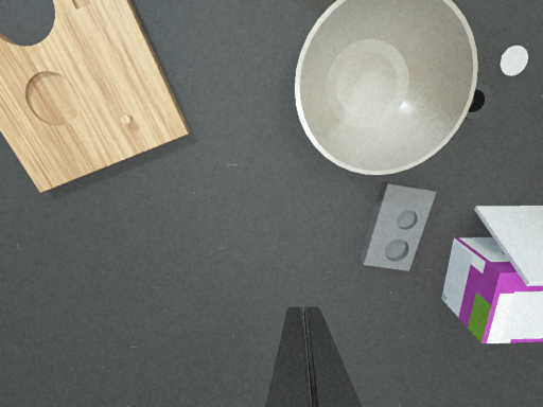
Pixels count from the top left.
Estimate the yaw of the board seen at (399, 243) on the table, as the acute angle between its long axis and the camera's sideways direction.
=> approx. 80 deg
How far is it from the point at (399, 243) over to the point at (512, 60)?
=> approx. 167 mm
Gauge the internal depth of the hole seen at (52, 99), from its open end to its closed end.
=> approx. 4 mm
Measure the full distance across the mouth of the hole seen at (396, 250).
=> approx. 22 mm
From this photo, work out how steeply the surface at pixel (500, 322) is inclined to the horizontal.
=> approx. 0 deg
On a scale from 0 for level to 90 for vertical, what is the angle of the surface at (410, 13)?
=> approx. 59 deg
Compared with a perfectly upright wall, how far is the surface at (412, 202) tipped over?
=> approx. 90 deg
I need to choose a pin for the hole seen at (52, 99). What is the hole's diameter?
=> approx. 38 mm
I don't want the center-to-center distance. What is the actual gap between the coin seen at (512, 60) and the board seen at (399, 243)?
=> approx. 102 mm
